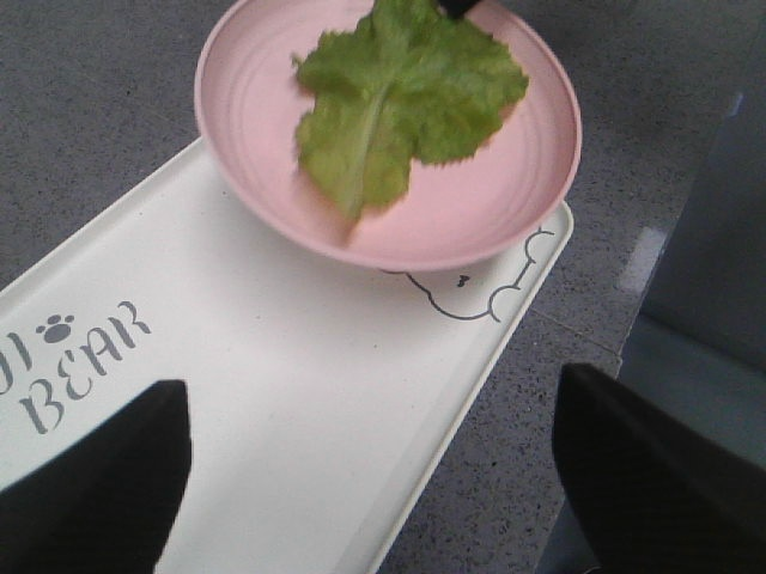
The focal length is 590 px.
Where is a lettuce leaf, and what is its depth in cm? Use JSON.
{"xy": [415, 84], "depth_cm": 34.0}
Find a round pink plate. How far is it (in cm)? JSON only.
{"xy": [467, 209], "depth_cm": 33.4}
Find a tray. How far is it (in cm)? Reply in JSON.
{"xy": [333, 376], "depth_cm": 34.0}
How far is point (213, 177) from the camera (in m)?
0.43
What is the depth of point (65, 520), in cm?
7.4
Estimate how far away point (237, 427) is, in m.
0.32
